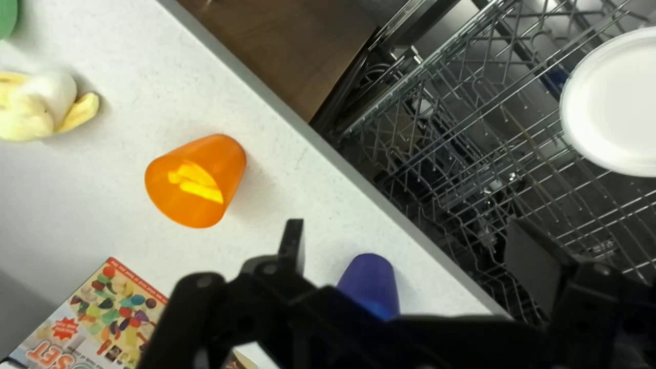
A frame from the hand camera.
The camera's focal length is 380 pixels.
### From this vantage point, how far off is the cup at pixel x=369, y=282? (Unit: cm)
Around 37.4cm.

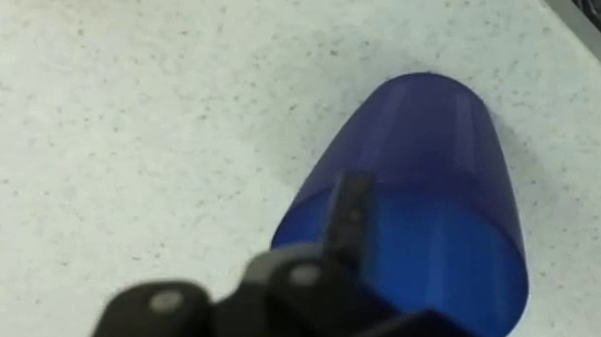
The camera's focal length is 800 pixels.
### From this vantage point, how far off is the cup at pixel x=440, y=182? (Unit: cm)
Around 21.4cm.

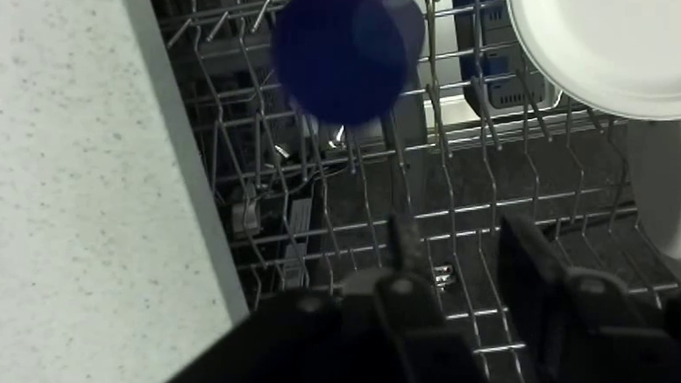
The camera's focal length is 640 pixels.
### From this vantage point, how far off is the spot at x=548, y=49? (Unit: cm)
Around 39.8cm.

